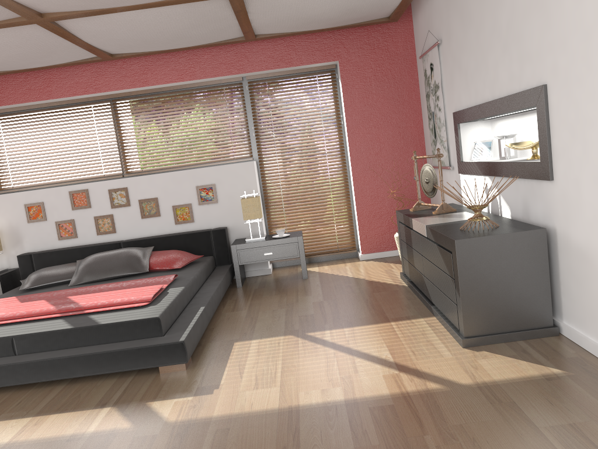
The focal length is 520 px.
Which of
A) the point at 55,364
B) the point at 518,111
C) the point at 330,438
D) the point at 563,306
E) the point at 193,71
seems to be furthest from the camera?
the point at 193,71

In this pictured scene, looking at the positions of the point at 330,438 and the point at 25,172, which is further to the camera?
the point at 25,172

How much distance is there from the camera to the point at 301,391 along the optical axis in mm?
2602

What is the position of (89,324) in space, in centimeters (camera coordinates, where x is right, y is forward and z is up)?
(-131, 324, -62)

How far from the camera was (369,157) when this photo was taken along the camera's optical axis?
545cm

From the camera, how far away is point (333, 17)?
4.46m

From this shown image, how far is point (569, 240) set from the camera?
8.90 feet

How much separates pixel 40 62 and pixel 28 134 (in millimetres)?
1138

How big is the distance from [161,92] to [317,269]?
2.52 meters

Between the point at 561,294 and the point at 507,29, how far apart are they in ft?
5.24

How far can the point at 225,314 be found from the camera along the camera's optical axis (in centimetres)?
419

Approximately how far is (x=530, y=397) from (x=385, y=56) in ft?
13.0

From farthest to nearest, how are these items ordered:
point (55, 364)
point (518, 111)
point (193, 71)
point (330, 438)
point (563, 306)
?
1. point (193, 71)
2. point (518, 111)
3. point (55, 364)
4. point (563, 306)
5. point (330, 438)

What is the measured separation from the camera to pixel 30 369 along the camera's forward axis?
3.06 m

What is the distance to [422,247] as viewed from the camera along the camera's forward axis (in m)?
3.65

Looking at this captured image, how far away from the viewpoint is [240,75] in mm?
5404

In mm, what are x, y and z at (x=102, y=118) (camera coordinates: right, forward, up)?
(-2114, 5571, 1134)

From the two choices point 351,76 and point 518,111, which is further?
point 351,76

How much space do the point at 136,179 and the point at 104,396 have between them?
293 cm

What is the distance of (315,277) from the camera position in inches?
200

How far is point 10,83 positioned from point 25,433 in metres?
4.08

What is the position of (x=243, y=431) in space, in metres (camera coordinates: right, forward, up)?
(-0.25, 2.29, -0.91)

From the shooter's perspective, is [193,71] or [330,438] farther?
[193,71]
